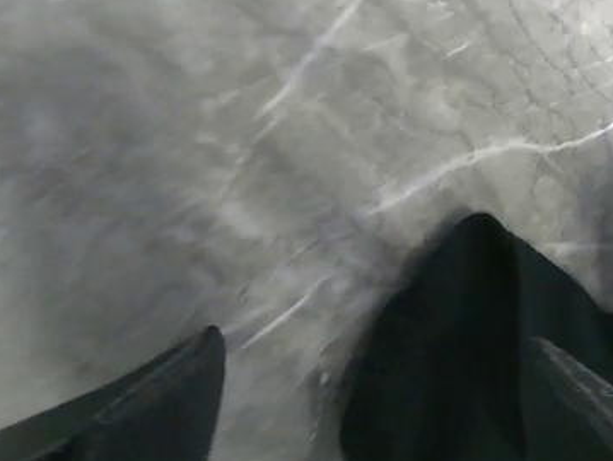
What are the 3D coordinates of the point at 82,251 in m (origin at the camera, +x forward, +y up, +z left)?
(0.140, -0.005, 0.044)

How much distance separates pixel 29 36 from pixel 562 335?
128mm

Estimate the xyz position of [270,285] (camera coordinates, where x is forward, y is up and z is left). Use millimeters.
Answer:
(156, -13, 8)

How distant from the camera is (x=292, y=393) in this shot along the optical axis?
16.8 centimetres

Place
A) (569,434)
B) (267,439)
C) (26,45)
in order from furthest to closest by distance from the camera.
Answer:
1. (267,439)
2. (26,45)
3. (569,434)

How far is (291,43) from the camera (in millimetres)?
139

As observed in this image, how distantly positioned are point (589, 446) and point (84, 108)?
0.105 m

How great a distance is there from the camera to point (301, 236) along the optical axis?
0.505 feet

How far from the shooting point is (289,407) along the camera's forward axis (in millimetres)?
169

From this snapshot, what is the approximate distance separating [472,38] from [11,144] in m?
0.097

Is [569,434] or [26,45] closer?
[569,434]

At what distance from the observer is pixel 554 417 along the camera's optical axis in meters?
0.109

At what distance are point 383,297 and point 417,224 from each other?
0.020 metres

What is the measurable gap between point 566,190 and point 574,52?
0.036m

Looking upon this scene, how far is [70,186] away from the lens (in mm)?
135

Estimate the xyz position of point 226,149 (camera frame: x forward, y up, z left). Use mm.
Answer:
(142, 16, 16)

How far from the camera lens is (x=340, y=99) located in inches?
5.75

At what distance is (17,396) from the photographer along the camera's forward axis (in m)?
0.146

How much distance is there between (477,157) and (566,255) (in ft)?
0.147

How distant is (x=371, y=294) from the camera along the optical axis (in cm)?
16.6

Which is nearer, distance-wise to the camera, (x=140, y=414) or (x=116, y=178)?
(x=140, y=414)

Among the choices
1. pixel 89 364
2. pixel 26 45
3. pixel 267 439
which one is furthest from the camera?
pixel 267 439
